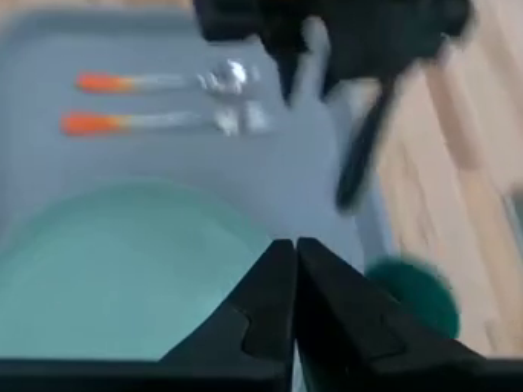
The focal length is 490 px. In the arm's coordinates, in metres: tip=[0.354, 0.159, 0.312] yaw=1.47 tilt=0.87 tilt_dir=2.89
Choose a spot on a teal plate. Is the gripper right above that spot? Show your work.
Teal plate: at (104, 280)
Spot straight below the gripper: (193, 389)
Offset right in the picture ≈ -0.077 m
Offset up in the picture ≈ 0.080 m
Picture right, in the arm's axes = (cos(yaw), sin(yaw)) = (cos(1.47), sin(1.47)) = (0.101, 0.995)
Picture up, in the arm's axes = (-sin(yaw), cos(yaw)) = (-0.995, 0.101)
Move = offset right × picture right + offset up × picture up = -0.077 × (0.101, 0.995) + 0.080 × (-0.995, 0.101) = (-0.087, -0.069) m
Target = tip + move = (0.354, 0.159) + (-0.087, -0.069) = (0.267, 0.090) m
Length of the move = √((-0.087)² + (-0.069)²) = 0.111 m
Lined up (within 0.02 m)? 0.111 ≥ 0.02, so no
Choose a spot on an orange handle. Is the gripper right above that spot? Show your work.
Orange handle: at (80, 124)
Spot straight below the gripper: (193, 389)
Offset right in the picture ≈ -0.121 m
Offset up in the picture ≈ 0.230 m
Picture right, in the arm's axes = (cos(yaw), sin(yaw)) = (cos(1.47), sin(1.47)) = (0.101, 0.995)
Picture up, in the arm's axes = (-sin(yaw), cos(yaw)) = (-0.995, 0.101)
Move = offset right × picture right + offset up × picture up = -0.121 × (0.101, 0.995) + 0.230 × (-0.995, 0.101) = (-0.241, -0.097) m
Target = tip + move = (0.354, 0.159) + (-0.241, -0.097) = (0.113, 0.062) m
Length of the move = √((-0.241)² + (-0.097)²) = 0.260 m
Lined up (within 0.02 m)? 0.260 ≥ 0.02, so no
